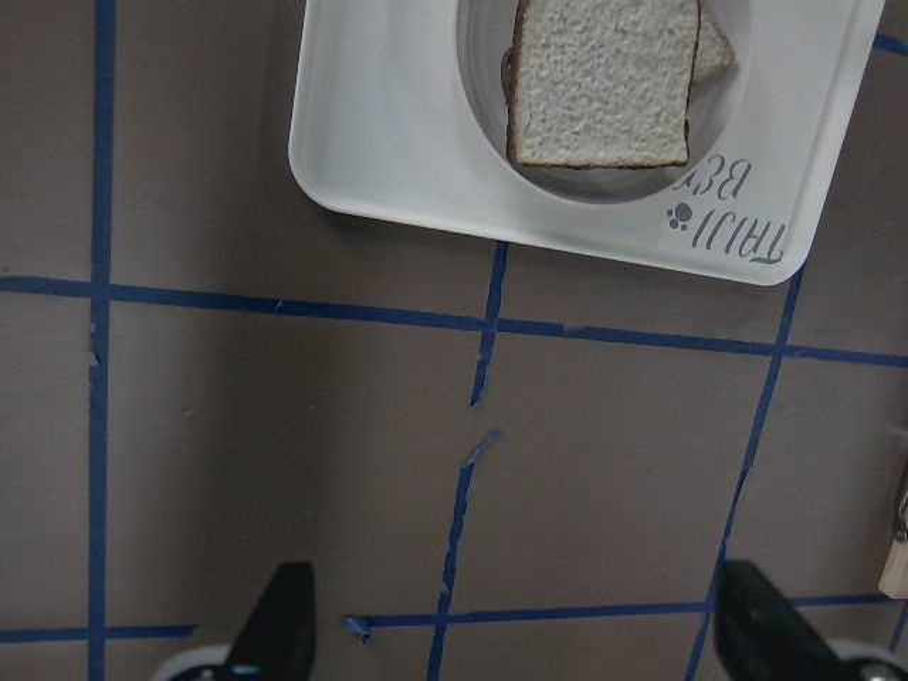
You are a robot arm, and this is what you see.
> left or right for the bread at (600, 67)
Right.
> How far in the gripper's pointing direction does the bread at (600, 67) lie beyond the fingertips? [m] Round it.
~0.26m.
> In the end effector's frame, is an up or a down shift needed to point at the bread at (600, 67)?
Up.
